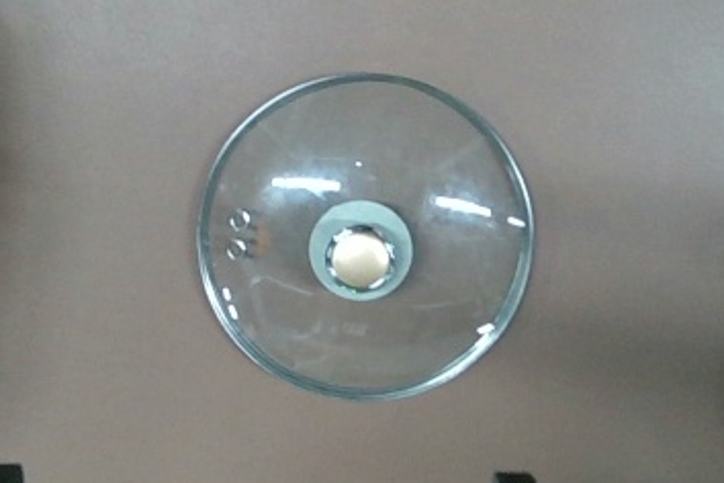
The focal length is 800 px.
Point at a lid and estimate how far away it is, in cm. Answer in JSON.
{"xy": [369, 226], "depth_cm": 52.8}
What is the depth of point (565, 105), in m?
0.554
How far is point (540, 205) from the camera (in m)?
0.566
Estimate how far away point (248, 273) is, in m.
0.585
